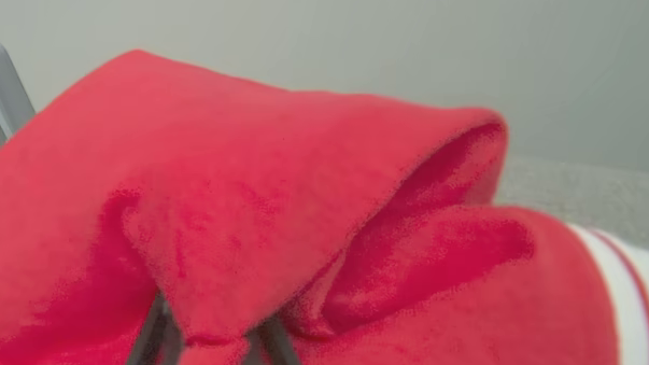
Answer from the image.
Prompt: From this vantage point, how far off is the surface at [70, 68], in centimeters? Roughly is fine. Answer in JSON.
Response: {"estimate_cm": 65}

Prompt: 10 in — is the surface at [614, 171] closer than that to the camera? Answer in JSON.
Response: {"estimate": false}

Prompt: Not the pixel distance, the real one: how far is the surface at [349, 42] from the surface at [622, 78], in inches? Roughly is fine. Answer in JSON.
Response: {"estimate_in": 10}

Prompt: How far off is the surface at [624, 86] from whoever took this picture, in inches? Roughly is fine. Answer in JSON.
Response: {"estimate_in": 21}

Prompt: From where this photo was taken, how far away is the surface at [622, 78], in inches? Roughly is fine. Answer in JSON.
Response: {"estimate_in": 21}

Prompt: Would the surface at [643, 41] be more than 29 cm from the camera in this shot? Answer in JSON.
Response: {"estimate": true}

